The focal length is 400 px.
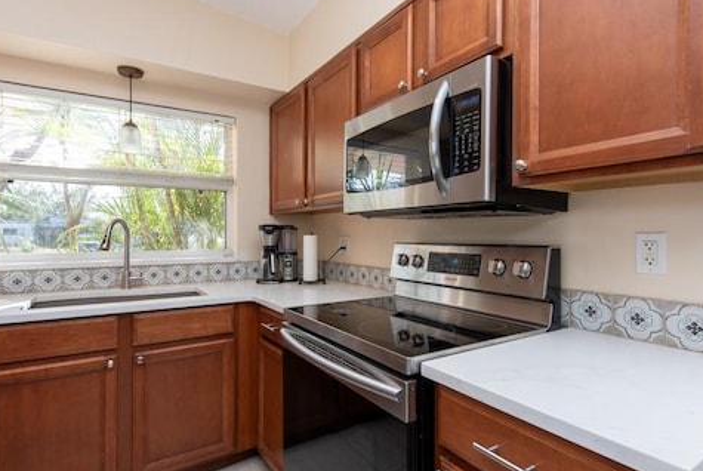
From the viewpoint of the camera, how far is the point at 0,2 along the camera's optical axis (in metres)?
1.75

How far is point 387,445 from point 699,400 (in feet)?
2.15

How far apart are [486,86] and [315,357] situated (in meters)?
0.97

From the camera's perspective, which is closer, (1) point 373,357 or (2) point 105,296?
(1) point 373,357

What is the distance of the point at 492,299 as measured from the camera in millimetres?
1449

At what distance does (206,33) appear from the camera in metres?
2.30

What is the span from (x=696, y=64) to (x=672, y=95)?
0.20 ft

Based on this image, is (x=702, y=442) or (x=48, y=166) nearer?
(x=702, y=442)

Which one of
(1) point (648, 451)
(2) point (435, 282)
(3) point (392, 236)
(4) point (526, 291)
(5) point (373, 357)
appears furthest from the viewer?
(3) point (392, 236)

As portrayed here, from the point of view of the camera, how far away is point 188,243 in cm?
255

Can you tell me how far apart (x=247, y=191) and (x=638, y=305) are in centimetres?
222

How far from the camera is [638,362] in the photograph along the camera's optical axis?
98cm

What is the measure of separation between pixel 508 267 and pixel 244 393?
4.60 ft

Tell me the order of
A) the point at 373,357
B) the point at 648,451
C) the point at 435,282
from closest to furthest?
the point at 648,451, the point at 373,357, the point at 435,282

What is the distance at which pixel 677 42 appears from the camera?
85 centimetres

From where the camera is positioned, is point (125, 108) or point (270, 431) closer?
point (270, 431)

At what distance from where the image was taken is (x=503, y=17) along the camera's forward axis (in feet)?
4.02

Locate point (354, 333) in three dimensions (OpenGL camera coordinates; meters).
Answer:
(0.01, -0.30, -1.20)

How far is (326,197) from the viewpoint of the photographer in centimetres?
210

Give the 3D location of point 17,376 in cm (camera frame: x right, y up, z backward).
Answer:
(-130, -55, -150)

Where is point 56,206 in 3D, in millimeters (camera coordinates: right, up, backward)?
(-1620, 157, -2158)

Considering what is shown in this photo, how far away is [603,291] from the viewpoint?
126cm

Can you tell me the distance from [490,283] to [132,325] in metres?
1.50
